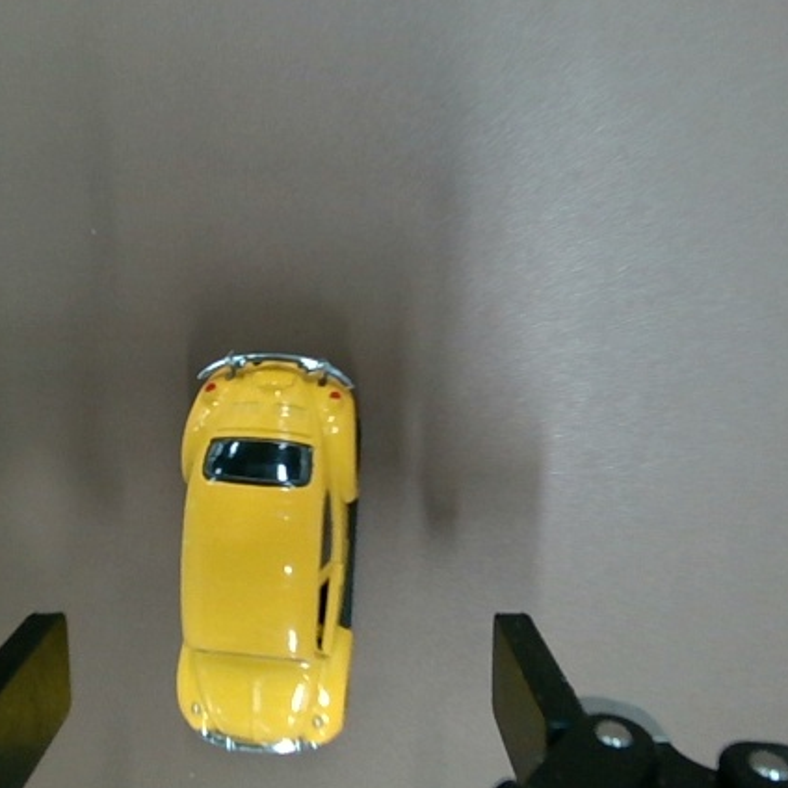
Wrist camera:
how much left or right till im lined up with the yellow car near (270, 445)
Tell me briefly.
Around 0.3cm to the left.

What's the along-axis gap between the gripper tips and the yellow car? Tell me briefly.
1.4cm along the approach axis.

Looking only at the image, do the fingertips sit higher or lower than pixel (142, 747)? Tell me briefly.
In the image, the fingertips appear higher than pixel (142, 747).

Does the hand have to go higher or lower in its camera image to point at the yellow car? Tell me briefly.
Up, in the image.

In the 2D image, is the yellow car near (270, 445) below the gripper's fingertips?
No.

